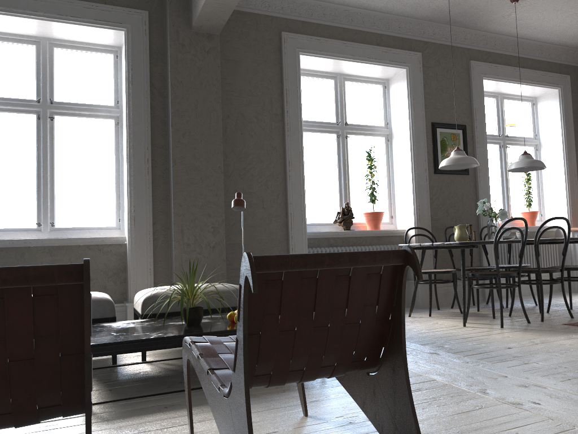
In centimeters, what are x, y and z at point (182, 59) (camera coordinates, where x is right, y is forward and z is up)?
(-117, 456, 144)

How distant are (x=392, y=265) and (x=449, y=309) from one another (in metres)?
4.27

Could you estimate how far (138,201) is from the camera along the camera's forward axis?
4478 mm

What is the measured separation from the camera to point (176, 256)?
14.5ft

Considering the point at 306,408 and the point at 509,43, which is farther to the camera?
the point at 509,43

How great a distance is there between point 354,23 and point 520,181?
7.82m

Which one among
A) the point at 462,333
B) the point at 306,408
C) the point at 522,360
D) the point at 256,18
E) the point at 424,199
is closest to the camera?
the point at 306,408

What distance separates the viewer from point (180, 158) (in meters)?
4.49

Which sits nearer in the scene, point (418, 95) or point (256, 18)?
point (256, 18)

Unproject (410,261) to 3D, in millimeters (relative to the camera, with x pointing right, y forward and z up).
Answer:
(288, 1439, -128)

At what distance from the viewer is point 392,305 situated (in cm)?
152

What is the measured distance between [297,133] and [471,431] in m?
3.75

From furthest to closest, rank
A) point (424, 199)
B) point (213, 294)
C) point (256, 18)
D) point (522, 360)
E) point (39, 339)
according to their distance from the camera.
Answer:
point (424, 199) > point (256, 18) > point (213, 294) > point (522, 360) > point (39, 339)

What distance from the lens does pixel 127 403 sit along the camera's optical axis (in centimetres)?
243

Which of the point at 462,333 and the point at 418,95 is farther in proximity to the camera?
the point at 418,95

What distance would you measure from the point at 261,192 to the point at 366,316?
11.8 ft

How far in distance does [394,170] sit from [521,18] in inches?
90.0

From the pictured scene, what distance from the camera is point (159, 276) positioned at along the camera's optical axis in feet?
14.9

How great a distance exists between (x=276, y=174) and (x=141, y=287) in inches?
66.6

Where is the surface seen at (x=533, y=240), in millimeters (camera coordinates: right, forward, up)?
(2067, 4633, -217)

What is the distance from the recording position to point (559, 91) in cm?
687

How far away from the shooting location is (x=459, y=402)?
2.26 meters

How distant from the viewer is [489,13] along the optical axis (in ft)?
18.7
